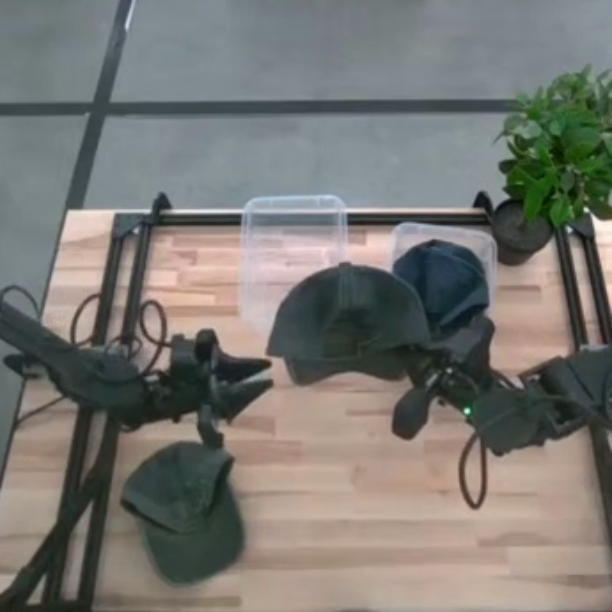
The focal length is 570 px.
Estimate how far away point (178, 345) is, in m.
0.73
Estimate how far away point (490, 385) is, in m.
0.66
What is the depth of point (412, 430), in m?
0.66
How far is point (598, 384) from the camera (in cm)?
62.5
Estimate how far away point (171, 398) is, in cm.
74.8
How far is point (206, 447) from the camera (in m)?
0.71
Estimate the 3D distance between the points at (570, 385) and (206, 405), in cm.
43.3
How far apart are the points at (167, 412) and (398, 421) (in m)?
0.31
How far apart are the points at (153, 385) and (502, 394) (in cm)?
45.5
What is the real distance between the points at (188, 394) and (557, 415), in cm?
45.2
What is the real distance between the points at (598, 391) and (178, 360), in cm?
49.8
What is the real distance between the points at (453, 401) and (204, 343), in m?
0.36
